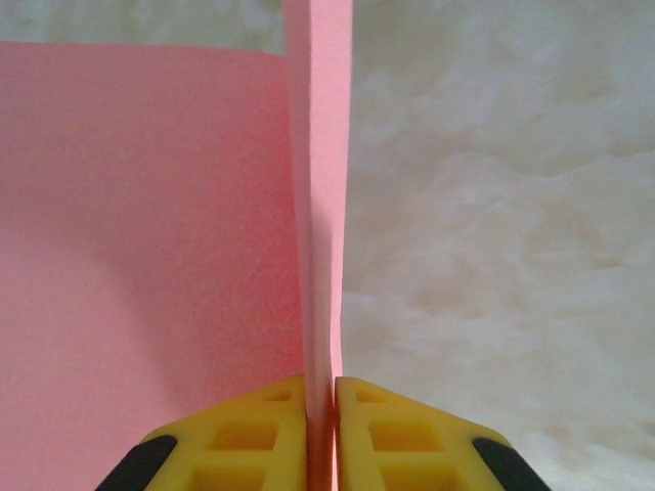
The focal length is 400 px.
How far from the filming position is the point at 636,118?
0.153 m

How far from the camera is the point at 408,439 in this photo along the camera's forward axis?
7.2cm

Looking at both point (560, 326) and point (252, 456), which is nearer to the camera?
point (252, 456)

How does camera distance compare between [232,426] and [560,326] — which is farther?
[560,326]

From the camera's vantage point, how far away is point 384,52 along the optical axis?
18.8 centimetres

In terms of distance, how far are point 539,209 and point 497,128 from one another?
3.9 centimetres

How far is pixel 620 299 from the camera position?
0.524 ft

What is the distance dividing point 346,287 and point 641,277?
4.83 inches

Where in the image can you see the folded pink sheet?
(154,256)

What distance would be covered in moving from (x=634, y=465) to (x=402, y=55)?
0.200m

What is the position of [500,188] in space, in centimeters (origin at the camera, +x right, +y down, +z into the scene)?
(7.8, -2.6, 17.3)

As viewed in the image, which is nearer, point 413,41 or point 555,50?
point 555,50

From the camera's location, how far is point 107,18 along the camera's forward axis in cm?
25.3

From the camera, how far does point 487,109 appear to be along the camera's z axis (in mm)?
173

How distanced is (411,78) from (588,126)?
0.249ft

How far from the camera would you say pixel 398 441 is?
7.2 cm

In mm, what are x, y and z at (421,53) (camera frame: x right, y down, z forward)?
(46, -89, 182)

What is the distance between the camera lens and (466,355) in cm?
18.4
